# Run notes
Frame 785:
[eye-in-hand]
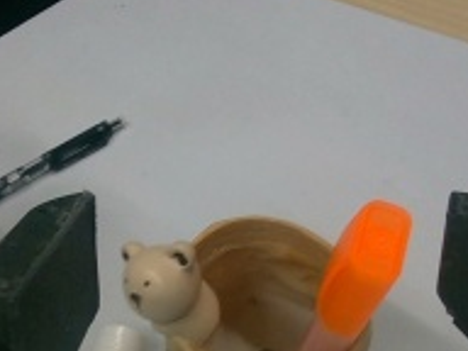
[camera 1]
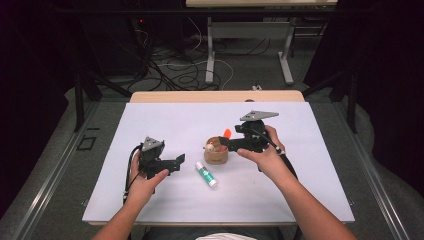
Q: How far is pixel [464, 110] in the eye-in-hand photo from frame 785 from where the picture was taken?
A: 34.0 centimetres
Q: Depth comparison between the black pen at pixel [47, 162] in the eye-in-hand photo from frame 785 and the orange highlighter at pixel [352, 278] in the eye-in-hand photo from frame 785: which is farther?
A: the black pen
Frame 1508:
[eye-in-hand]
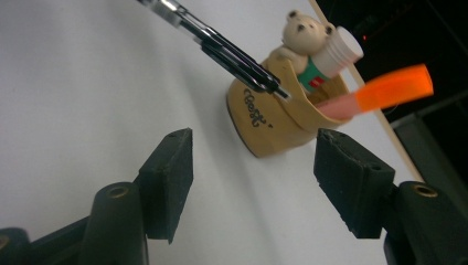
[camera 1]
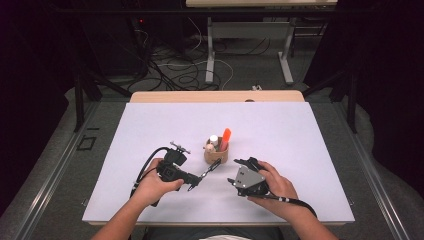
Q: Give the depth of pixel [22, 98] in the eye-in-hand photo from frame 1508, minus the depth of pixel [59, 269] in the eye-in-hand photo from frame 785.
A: 5.7 centimetres
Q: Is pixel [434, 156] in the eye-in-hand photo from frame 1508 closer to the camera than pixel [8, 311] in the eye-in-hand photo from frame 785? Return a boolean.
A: false
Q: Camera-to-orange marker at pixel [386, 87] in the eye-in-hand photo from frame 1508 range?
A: 14.9 centimetres
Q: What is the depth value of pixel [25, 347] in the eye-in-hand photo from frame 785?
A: 6.6 centimetres
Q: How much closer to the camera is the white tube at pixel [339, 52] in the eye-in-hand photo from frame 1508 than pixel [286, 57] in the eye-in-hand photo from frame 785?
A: 24.5 centimetres
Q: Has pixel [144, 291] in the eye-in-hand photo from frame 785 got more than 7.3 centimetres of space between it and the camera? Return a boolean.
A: true
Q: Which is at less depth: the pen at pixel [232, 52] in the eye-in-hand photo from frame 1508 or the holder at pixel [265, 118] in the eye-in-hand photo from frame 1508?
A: the pen
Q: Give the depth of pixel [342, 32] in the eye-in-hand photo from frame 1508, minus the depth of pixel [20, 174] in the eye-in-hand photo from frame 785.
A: -18.5 centimetres
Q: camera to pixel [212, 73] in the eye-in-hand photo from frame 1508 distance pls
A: 23.0 centimetres
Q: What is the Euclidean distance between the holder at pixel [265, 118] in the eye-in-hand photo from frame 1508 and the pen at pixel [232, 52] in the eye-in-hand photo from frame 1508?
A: 6.7 centimetres
